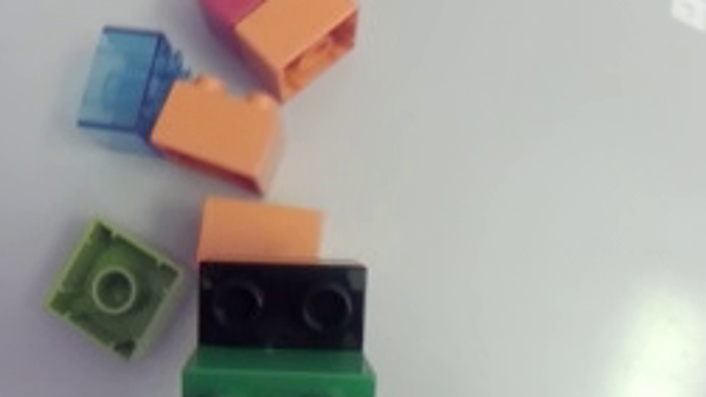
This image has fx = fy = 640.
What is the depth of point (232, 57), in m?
0.201
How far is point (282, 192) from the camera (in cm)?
19.7
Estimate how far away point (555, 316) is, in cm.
19.0
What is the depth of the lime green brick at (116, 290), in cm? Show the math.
True size ~ 3.2 cm
Endpoints: (88, 334), (147, 245)
Size in pixels = sqrt((147 - 88)**2 + (334 - 245)**2) = 107 px
Depth = focal length * true size / size in pixels = 640 * 3.2 / 107 = 19.1 cm
